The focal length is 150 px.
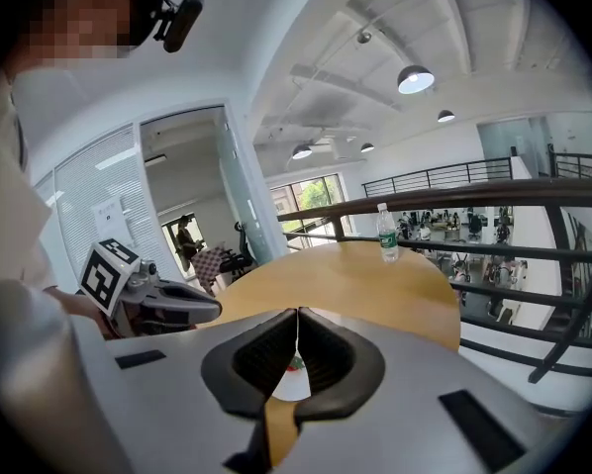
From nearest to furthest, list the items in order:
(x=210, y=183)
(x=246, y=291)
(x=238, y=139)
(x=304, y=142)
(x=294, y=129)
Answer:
(x=246, y=291) < (x=238, y=139) < (x=210, y=183) < (x=294, y=129) < (x=304, y=142)

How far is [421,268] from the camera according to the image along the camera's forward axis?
1.359 ft

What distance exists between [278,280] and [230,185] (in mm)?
2000

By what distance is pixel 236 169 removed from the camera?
5.212ft

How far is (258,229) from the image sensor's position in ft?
5.407

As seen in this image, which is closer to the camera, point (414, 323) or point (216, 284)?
point (414, 323)

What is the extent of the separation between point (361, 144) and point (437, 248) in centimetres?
679.3

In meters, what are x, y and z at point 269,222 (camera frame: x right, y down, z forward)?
(-0.274, -0.155, 1.533)

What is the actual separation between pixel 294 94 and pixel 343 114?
7.239 feet

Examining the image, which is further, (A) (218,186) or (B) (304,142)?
(B) (304,142)

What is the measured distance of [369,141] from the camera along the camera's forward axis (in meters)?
5.216

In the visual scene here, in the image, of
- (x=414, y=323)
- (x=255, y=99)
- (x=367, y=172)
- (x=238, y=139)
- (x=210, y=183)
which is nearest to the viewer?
(x=414, y=323)

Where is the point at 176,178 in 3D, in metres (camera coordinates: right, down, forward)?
(-2.772, -1.323, 2.784)

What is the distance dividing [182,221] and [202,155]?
1.653 m

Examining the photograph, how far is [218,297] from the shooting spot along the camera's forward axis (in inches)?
29.19

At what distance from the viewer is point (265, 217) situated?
4.957ft

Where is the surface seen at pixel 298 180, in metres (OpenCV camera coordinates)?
(0.081, -1.985, 5.013)

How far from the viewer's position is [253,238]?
2053 mm

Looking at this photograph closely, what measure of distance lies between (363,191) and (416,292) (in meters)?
7.267

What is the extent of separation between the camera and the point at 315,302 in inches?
18.84

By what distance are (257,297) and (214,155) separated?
12.815ft

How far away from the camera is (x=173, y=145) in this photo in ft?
7.788

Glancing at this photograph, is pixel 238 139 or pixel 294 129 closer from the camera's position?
pixel 238 139
